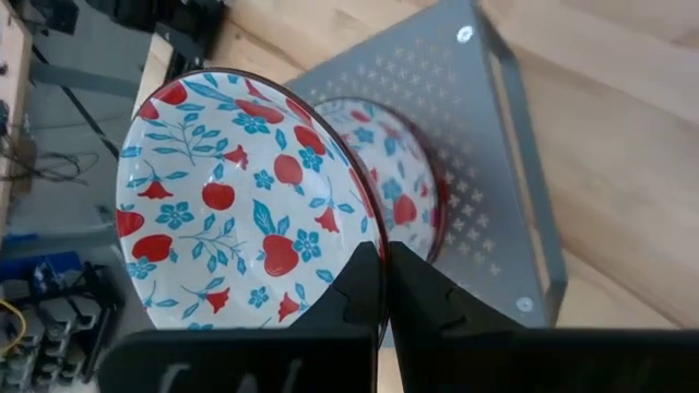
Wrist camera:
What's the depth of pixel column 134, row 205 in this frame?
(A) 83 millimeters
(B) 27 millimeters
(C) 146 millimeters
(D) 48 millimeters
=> (C)
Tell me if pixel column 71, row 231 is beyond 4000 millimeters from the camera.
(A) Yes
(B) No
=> (B)
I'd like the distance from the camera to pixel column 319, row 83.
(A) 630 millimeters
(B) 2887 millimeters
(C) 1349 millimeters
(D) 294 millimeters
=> (D)
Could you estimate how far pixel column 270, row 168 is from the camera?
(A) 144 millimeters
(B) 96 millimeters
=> (A)
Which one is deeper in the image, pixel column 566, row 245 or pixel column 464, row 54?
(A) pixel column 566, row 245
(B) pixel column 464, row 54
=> (A)
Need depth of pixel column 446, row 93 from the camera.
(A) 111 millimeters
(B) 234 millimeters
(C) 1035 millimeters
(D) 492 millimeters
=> (B)
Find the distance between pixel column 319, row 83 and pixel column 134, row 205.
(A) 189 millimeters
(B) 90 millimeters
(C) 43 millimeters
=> (A)
